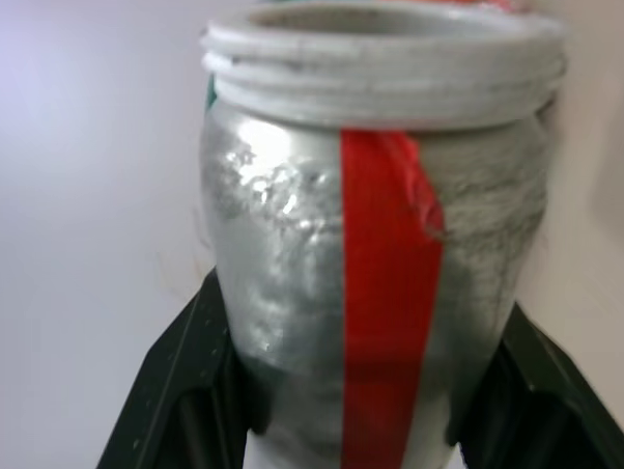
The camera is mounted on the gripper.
Compute the depth of the spot at <219, 328> in camera coordinates.
about 2.6 inches

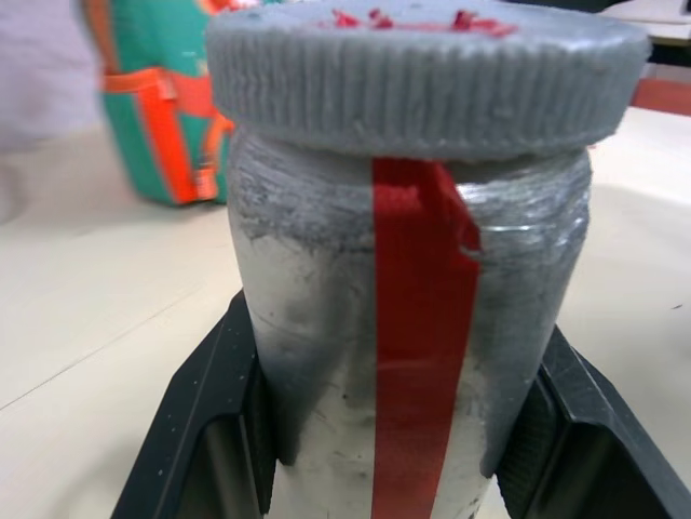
Compute the depth of the spot at <311, 411> in camera coordinates.
about 2.4 inches

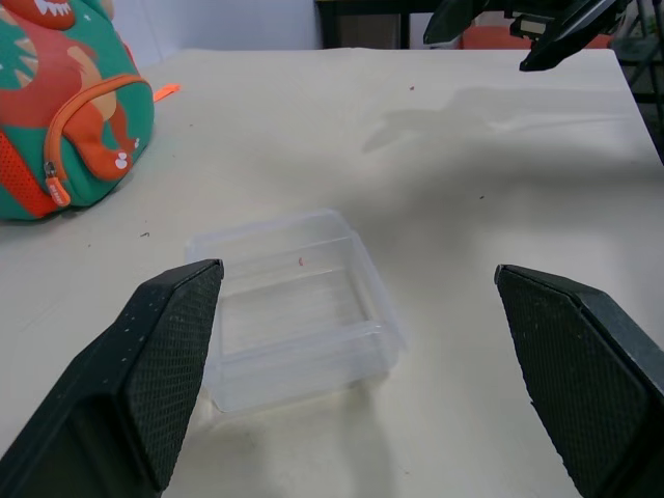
Compute the depth of the spot at <339, 459> in camera coordinates.
about 6.9 inches

